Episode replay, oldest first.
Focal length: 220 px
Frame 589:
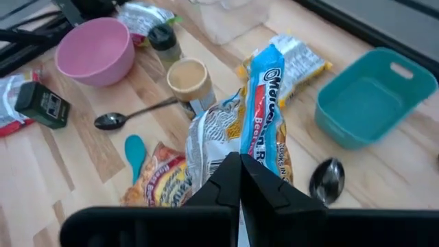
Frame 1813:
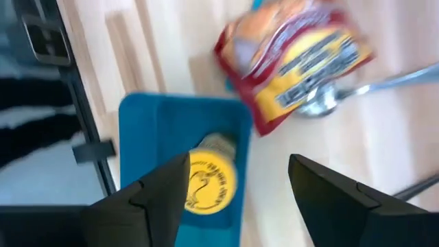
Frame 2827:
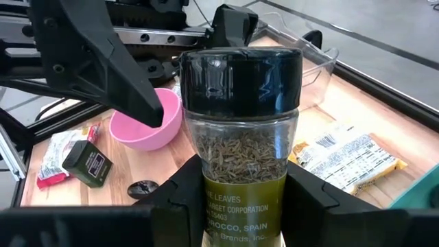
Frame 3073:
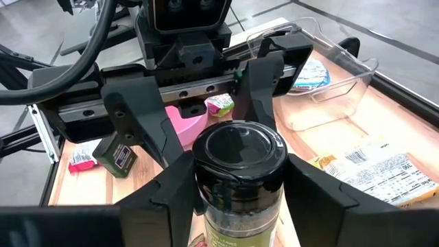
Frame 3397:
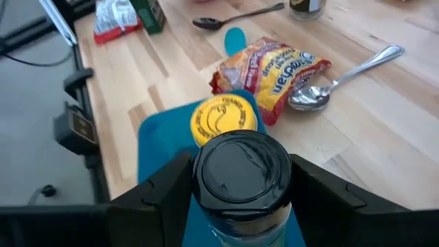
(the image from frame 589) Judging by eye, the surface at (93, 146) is 0.410 metres from the camera.
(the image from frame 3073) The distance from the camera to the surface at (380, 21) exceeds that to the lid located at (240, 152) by 2.091 metres.
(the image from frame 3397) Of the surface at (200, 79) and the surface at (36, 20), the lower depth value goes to the surface at (200, 79).
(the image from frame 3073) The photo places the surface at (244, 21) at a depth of 2.844 metres.
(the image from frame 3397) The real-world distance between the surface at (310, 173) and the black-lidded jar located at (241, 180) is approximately 0.026 metres.
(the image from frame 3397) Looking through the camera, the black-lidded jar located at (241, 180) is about 0.088 metres away.
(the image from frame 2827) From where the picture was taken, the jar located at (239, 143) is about 0.066 metres away.
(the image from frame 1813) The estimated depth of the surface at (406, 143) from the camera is 0.244 metres.
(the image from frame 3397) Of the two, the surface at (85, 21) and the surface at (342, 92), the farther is the surface at (85, 21).
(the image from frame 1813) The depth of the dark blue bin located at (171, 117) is 0.275 metres.
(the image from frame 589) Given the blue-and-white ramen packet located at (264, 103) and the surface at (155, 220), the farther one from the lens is the blue-and-white ramen packet located at (264, 103).
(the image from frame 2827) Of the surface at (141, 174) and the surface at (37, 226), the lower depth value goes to the surface at (37, 226).
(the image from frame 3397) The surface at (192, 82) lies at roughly 0.353 metres from the camera.
